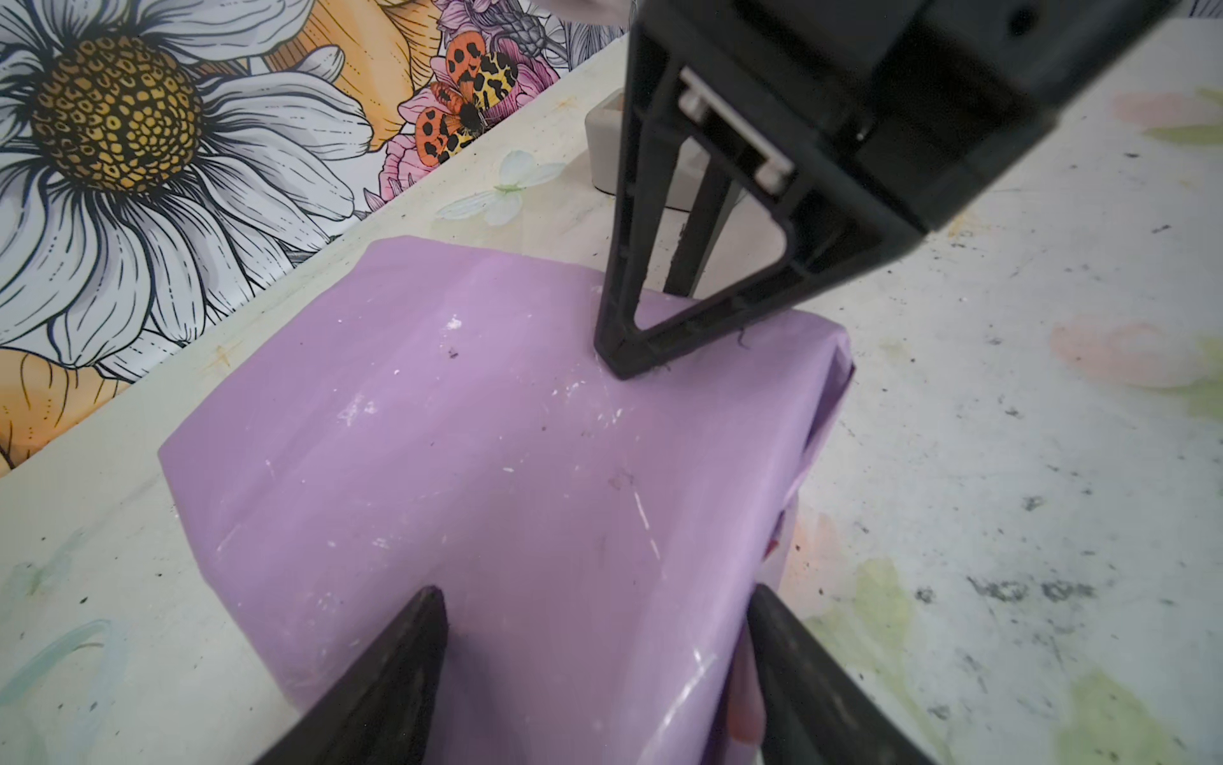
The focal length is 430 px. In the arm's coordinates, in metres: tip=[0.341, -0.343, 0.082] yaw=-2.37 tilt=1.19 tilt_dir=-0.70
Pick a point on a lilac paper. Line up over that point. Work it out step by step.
Lilac paper: pixel (427, 442)
Where the gripper would land: (592, 616)
Offset right in the picture ≈ -0.051 m
Offset up in the picture ≈ 0.047 m
Picture right, in the arm's axes = (cos(yaw), sin(yaw)) = (cos(-2.37), sin(-2.37)) = (-0.717, -0.697)
Picture up, in the arm's axes = (-sin(yaw), cos(yaw)) = (0.697, -0.717)
Move = offset right · picture right + offset up · picture up = -0.051 · (-0.717, -0.697) + 0.047 · (0.697, -0.717) = (0.069, 0.002) m
New position = tip + move = (0.341, -0.343) + (0.069, 0.002) = (0.410, -0.341) m
Length of the move = √(0.069² + 0.002²) = 0.069 m
Lined up already (within 0.02 m)? 0.069 ≥ 0.02, so no
